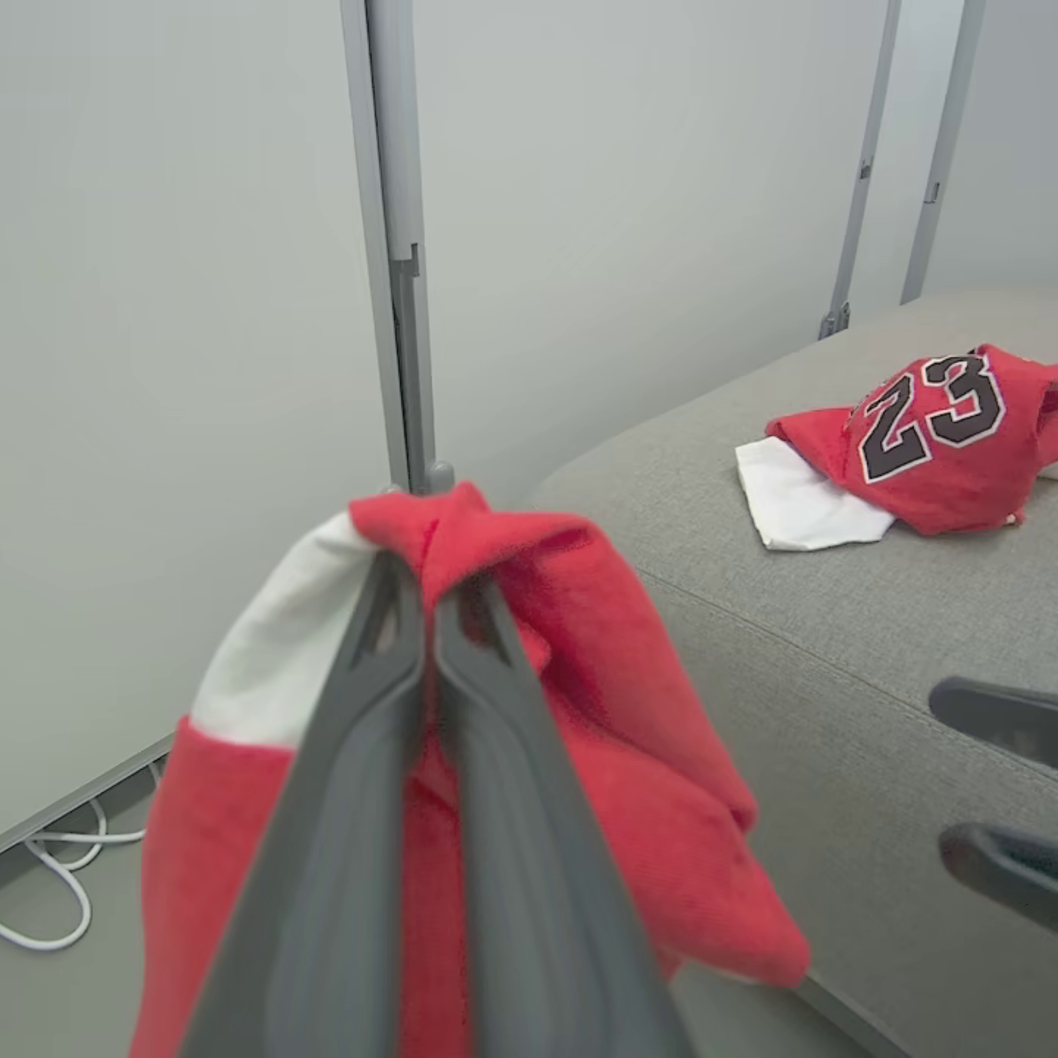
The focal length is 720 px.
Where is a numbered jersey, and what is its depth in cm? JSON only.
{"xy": [939, 450], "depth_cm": 44.2}
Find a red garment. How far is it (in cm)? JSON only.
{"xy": [672, 803], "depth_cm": 10.4}
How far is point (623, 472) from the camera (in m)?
0.59
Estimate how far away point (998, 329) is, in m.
0.79
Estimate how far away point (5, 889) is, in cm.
67.3
